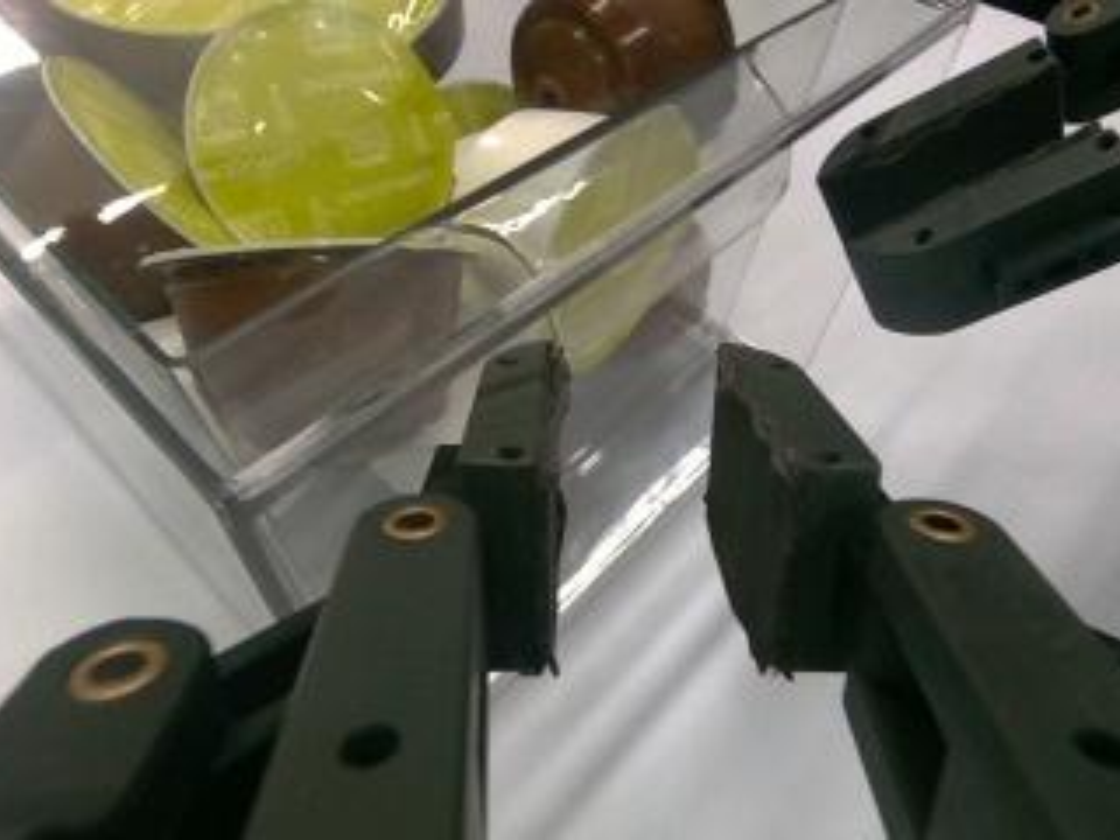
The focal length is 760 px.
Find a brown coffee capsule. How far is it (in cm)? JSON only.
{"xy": [600, 50], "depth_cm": 15.7}
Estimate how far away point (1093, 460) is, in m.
0.220
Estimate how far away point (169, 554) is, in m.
0.180
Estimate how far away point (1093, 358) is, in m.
0.246
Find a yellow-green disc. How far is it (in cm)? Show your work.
Location: (316, 113)
Opposite edges: (187, 122), (449, 122)
Apparent size = 449 - 187 = 262 px
True size ≈ 4.8 cm
Depth = focal length * true size / apparent size = 760 * 4.8 / 262 = 13.9 cm
